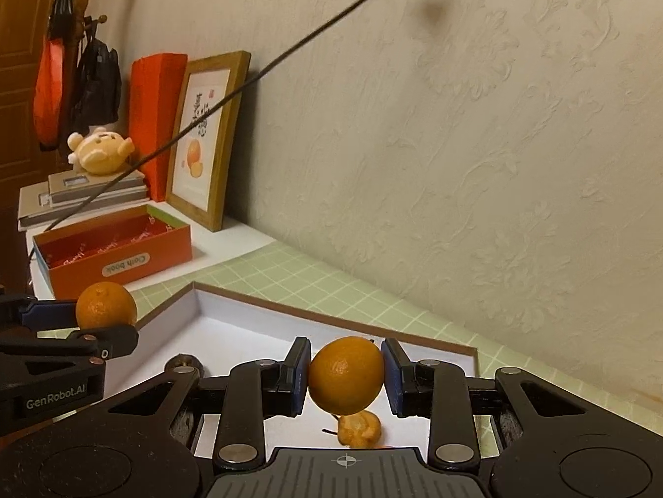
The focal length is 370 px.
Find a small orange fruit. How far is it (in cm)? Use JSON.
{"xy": [348, 370], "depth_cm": 12.4}
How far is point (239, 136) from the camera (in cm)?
70.6
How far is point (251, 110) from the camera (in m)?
0.66
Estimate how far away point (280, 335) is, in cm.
40.3
